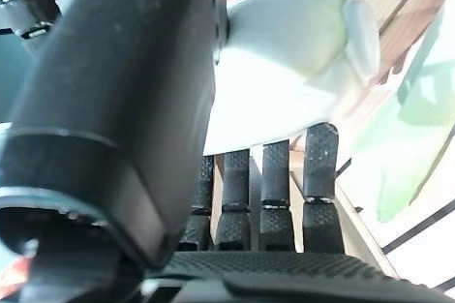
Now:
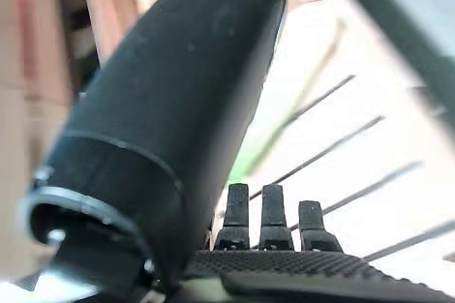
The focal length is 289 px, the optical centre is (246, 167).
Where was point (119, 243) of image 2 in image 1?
on the gripper
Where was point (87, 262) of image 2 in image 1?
on the gripper
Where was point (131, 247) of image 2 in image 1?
on the gripper
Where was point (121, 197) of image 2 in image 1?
on the gripper
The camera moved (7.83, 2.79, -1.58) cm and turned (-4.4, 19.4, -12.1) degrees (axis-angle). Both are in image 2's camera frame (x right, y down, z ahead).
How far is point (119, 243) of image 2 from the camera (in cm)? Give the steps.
Same point in image 1: it moves with the camera, so can't triangulate
Depth ≈ 5.3 cm
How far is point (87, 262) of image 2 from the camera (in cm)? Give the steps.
Same point in image 1: it moves with the camera, so can't triangulate
Depth ≈ 5.0 cm
